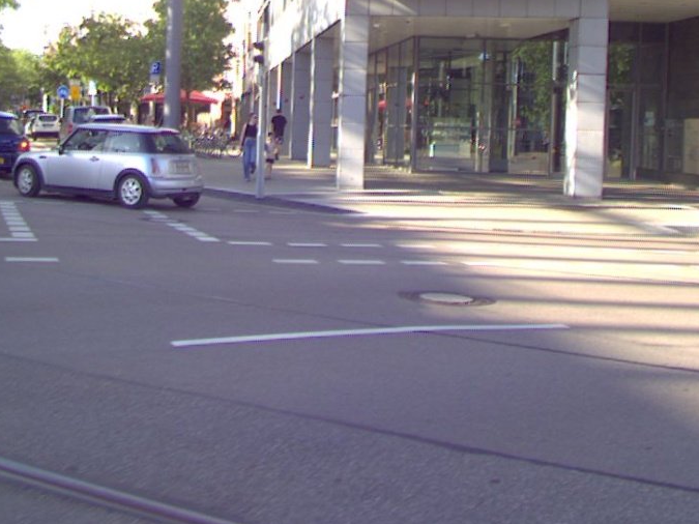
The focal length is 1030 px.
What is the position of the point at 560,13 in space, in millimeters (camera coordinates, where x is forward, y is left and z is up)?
(22761, -4650, 5276)

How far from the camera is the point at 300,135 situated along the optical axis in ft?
116

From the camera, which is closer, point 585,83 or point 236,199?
point 236,199

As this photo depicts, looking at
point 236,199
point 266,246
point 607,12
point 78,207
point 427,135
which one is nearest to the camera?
point 266,246

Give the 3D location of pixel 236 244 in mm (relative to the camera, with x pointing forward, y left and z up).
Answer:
(12440, 1380, 208)

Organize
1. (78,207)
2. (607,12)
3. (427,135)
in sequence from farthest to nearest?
1. (427,135)
2. (607,12)
3. (78,207)

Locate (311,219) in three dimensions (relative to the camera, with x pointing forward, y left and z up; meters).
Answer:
(17.74, 0.67, 0.73)

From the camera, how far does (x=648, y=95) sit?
2857cm

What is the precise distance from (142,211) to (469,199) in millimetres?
7824

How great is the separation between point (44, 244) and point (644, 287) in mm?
6327

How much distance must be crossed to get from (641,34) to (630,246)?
1535cm

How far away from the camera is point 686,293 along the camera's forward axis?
9818 millimetres

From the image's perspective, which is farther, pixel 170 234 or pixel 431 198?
pixel 431 198

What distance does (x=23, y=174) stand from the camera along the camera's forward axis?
1817 centimetres

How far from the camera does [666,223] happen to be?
758 inches

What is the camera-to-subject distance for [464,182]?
26105 millimetres

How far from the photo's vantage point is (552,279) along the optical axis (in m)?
10.4

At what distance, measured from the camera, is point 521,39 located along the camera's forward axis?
28.6 metres

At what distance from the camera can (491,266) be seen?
36.9 ft

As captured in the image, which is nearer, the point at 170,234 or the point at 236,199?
the point at 170,234

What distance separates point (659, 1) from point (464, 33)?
16.5 ft

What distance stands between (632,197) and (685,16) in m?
6.55

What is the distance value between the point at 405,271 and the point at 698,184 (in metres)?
18.5
